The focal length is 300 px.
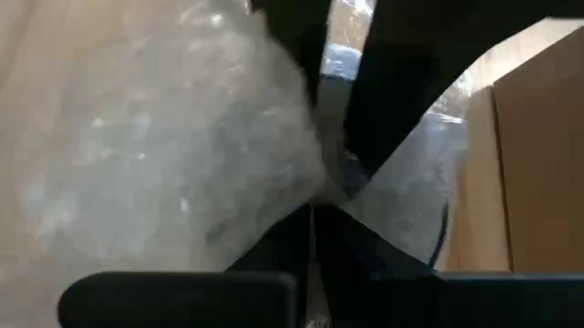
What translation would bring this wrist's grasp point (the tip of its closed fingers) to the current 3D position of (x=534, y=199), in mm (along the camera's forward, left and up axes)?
(88, -152, -4)

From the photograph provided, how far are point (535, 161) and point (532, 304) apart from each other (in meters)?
0.217

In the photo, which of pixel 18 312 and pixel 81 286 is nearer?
pixel 81 286

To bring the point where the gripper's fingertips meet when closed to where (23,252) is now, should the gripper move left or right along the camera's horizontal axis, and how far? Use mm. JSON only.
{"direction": "left", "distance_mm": 153}

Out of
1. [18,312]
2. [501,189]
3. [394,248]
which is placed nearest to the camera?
[394,248]

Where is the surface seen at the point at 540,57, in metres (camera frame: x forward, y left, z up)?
(0.216, -0.183, 0.079)

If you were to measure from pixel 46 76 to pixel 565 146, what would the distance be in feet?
1.086

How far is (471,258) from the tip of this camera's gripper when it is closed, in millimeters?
153

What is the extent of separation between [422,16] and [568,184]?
0.179 m

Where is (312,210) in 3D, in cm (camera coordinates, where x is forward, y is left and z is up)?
(9.6, -0.7, -1.5)

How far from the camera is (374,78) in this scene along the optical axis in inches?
3.42

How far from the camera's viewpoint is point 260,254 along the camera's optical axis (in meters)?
0.065

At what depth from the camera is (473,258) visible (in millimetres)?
202

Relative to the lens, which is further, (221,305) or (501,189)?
(501,189)

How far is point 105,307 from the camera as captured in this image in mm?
35

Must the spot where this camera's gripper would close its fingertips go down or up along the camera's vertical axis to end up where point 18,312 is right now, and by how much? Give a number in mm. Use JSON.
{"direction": "down", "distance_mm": 59}

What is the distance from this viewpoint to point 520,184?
0.681ft

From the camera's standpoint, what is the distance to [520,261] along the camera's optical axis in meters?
0.197

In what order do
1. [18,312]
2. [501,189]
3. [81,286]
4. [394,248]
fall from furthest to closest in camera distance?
[501,189] > [18,312] > [394,248] > [81,286]

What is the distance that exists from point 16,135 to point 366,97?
0.199m

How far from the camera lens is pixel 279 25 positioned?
2.84 inches

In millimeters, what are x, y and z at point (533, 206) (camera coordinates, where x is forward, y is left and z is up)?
(196, -162, -28)

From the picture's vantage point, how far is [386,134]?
0.304 feet

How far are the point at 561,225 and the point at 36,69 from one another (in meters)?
0.340

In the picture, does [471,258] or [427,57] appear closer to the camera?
[427,57]

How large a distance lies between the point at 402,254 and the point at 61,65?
0.227 m

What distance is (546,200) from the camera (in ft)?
0.620
